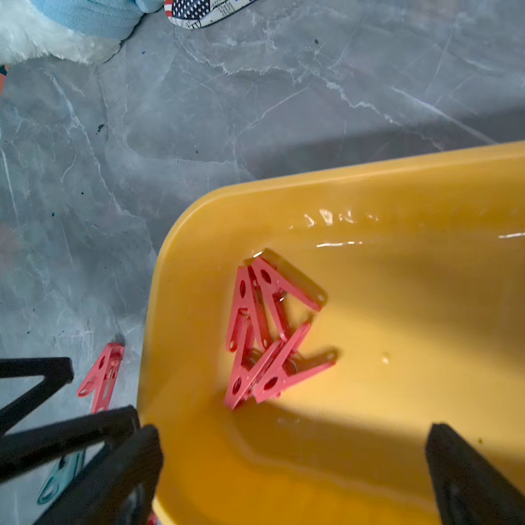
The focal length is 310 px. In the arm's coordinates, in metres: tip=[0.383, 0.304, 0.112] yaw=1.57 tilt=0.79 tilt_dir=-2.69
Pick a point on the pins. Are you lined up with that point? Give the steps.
Pins: pixel (270, 337)
Spot straight below the gripper: (350, 397)
Error right in the picture ≈ -0.052 m
Error up in the picture ≈ 0.032 m
Picture right, in the arm's axes = (cos(yaw), sin(yaw)) = (cos(1.57), sin(1.57)) = (0.001, 1.000)
Picture up, in the arm's axes = (-sin(yaw), cos(yaw)) = (-1.000, 0.001)
Move = error right × picture right + error up × picture up = -0.052 × (0.001, 1.000) + 0.032 × (-1.000, 0.001) = (-0.032, -0.052) m
Goal = tip + move = (0.383, 0.304) + (-0.032, -0.052) = (0.351, 0.252) m
Distance to move = √((-0.032)² + (-0.052)²) = 0.061 m
Lined up (within 0.02 m)? 0.061 ≥ 0.02, so no
